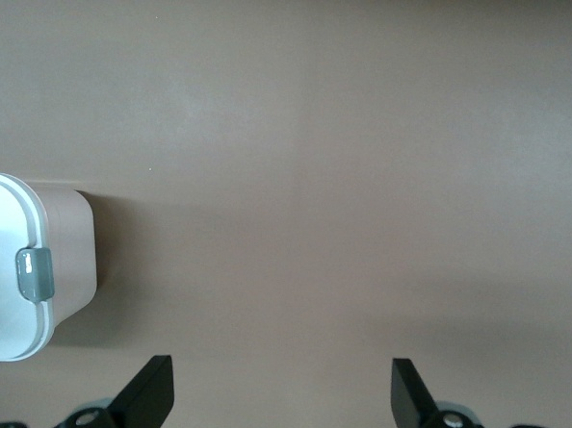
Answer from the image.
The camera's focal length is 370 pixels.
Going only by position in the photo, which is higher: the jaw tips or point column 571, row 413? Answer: The jaw tips are higher in the photo.
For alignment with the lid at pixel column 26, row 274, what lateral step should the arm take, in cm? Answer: It's 29.8 cm left.
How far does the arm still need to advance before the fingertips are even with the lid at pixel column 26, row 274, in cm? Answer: 24.3 cm in the pointing direction.
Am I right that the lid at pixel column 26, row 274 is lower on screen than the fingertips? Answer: No.
